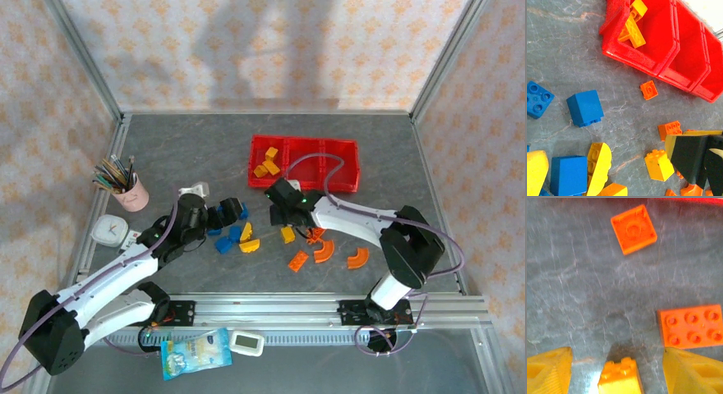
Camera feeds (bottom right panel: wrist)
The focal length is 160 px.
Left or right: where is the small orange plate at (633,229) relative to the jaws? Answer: Right
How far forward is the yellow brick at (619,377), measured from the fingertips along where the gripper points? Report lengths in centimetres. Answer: 1.5 centimetres
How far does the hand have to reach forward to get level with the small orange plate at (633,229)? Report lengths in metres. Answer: 0.083 metres
